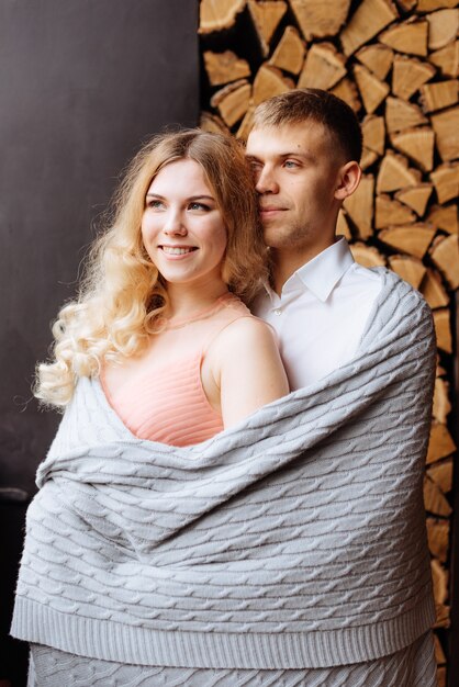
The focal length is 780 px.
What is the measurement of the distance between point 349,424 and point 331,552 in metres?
0.24

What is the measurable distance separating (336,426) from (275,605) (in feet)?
1.12

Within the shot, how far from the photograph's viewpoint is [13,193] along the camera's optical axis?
2387mm

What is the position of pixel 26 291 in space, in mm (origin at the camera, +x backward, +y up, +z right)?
(-2410, 160, -623)

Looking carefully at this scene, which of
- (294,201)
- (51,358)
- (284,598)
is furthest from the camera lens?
(51,358)

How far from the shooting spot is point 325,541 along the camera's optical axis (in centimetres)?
143

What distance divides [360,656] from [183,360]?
25.6 inches

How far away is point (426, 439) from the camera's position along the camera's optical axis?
1555mm

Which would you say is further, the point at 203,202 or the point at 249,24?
the point at 249,24

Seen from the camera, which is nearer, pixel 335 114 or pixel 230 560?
pixel 230 560

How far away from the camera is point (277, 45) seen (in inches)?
97.5

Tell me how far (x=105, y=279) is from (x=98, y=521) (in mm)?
576

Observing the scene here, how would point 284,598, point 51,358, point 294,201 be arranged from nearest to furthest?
1. point 284,598
2. point 294,201
3. point 51,358

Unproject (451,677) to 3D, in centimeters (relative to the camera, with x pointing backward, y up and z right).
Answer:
(-262, -112, 74)

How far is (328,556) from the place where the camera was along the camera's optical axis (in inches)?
56.3

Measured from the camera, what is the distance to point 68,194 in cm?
239

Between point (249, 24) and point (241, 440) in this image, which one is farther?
point (249, 24)

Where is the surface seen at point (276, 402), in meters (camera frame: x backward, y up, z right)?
(-1.43, -0.11, 0.09)

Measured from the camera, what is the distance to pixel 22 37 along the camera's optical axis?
7.74ft

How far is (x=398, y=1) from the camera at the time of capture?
2.45m

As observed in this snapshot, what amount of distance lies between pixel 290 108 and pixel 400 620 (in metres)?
1.15

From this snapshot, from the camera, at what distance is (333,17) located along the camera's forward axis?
7.95ft

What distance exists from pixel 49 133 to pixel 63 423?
1055mm
